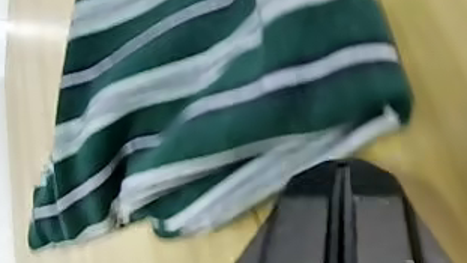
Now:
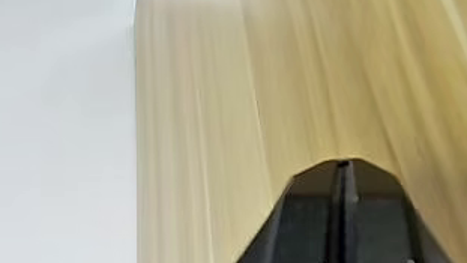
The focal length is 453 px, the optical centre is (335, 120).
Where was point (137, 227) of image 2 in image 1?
out of view
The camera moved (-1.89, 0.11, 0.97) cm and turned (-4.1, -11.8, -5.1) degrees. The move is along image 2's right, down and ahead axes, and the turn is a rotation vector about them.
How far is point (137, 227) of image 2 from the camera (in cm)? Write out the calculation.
In image 1: out of view, so can't triangulate
Depth by eye ~ 68.0 cm
